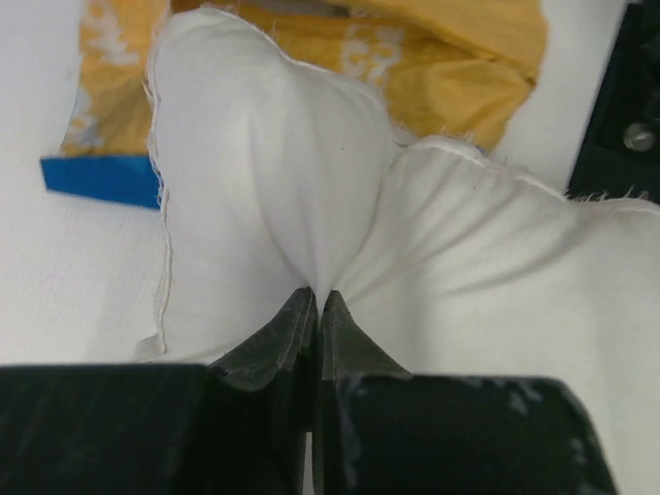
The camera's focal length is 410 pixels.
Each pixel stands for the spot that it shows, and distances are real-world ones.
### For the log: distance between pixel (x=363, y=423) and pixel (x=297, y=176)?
That's roughly 0.139 metres.

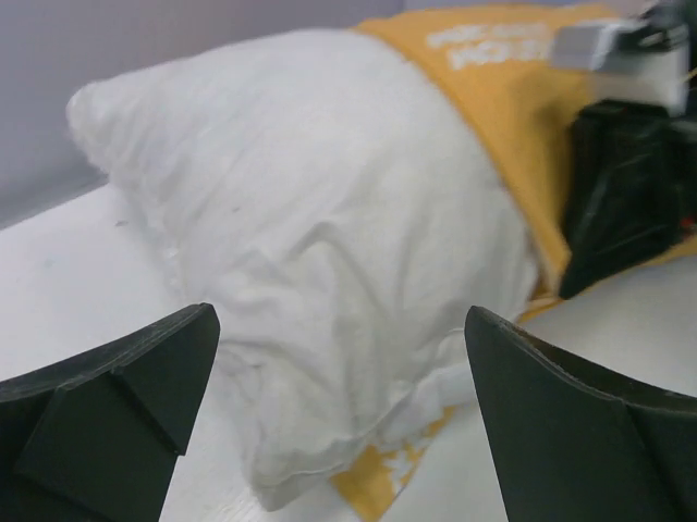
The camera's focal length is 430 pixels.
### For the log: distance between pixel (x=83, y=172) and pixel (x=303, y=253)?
That's roughly 0.454 metres.

